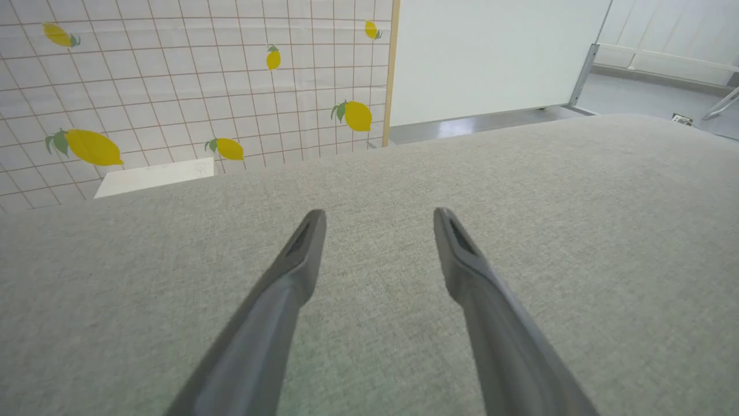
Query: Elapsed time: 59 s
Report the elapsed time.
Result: The elapsed time is 59 s.
Query: how much further back is the white panel at pixel (491, 57) compared to the point at pixel (156, 176)
Result: approximately 467mm
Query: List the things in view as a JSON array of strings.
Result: ["gripper fingers", "grey surface", "lemon-patterned panel", "plain white panel", "flat white object", "floor"]
Query: Check whether the distance from the camera to the lemon-patterned tile wall at pixel (173, 87) is below 1000mm. Return a boolean.
Result: true
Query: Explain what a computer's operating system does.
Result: An operating system manages a computer's hardware and lets other programs run on it.
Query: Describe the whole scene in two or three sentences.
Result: Two dark gripper fingers reach over a plain grey surface with nothing between them. Behind the surface stand a white gridded panel decorated with yellow lemons and a plain white panel. A pale floor is visible in the background on the right.
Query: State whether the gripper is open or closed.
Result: The gripper is open.
Query: Camera-to-spot at (252, 210) range?
Result: approximately 191mm
